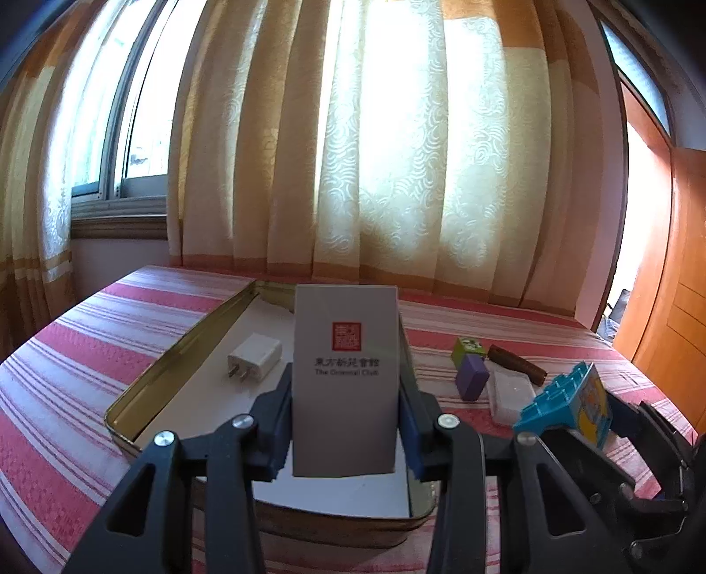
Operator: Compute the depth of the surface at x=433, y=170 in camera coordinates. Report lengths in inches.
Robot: Close to 17.2in.
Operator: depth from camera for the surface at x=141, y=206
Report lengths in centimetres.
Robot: Maybe 53.2cm.
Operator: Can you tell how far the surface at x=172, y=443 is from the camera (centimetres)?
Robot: About 6.1cm.
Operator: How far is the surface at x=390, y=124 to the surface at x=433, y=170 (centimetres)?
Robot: Close to 12.4cm.
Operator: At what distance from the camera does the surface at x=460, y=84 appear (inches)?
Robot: Depth: 15.0in.
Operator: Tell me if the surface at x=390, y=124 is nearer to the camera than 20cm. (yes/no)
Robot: No.
